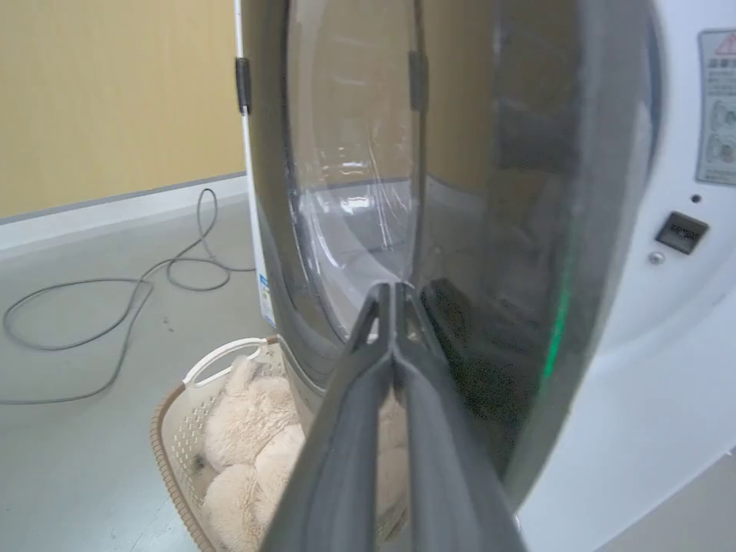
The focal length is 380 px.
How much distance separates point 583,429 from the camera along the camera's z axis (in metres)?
0.31

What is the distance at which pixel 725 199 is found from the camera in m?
0.20

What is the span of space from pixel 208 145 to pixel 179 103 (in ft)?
0.42

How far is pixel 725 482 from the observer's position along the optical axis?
0.57 metres

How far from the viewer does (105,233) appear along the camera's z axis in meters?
0.99

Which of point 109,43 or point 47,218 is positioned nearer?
point 109,43

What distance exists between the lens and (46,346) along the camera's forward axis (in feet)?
2.26

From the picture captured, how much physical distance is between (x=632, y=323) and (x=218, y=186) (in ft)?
3.76

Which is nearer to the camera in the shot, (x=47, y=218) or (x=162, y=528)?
(x=162, y=528)

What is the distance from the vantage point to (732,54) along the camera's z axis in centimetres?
17.7

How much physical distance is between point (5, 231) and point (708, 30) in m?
1.23

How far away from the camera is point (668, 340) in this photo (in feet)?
0.78

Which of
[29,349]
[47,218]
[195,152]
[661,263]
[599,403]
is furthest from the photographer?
[195,152]

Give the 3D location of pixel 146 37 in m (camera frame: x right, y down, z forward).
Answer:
(-0.500, -0.538, 0.844)

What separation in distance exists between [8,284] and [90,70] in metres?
0.49

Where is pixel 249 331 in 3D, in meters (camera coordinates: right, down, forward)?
(-0.236, 0.111, 0.762)

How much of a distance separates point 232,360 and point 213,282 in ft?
1.33

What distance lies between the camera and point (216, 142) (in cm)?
108.3

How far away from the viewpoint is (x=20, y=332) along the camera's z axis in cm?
70.8

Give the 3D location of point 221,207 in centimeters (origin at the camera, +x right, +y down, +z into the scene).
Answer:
(-44.0, -20.7, 115.0)

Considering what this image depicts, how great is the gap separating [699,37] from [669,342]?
18.4 centimetres

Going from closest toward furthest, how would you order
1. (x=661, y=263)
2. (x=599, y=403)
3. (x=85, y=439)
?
1. (x=661, y=263)
2. (x=599, y=403)
3. (x=85, y=439)

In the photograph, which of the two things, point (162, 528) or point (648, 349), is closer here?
point (648, 349)
